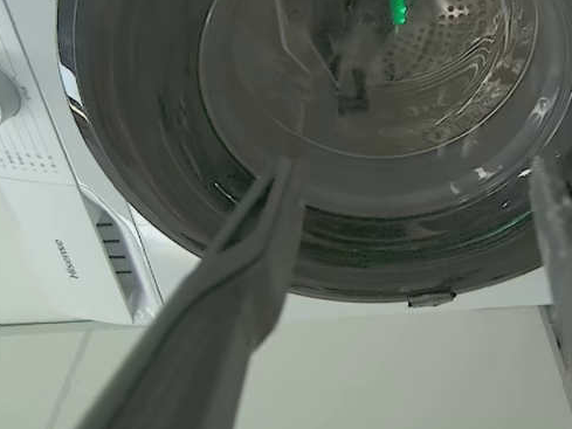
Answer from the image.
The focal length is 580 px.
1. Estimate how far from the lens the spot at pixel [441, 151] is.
Roughly 47.3 centimetres.
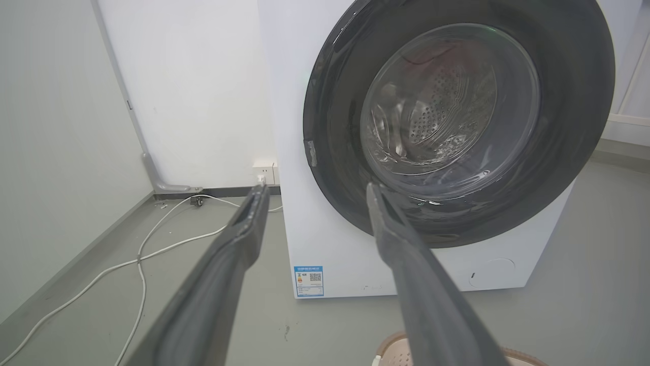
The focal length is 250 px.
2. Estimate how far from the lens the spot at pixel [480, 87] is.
Roughly 44.6 centimetres.
